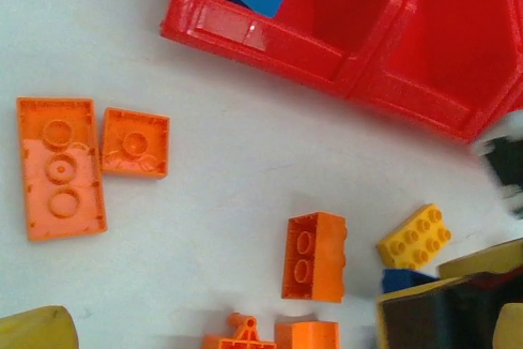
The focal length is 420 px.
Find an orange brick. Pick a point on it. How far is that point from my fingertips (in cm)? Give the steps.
Where the fingertips would meet: pixel (284, 327), depth ≈ 9.4 cm
Orange brick: pixel (312, 255), depth ≈ 23.8 cm
Forward = object depth - fingertip depth = 23.8 - 9.4 = 14.4 cm
Right of the fingertips ≈ 1.8 cm
Down from the fingertips ≈ 1.3 cm
Straight-line distance = sqrt(forward^2 + right^2 + down^2) = sqrt(14.4^2 + 1.8^2 + 1.3^2) = 14.6 cm
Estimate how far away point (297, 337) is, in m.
0.23
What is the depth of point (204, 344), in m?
0.21
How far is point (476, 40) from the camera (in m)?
0.33
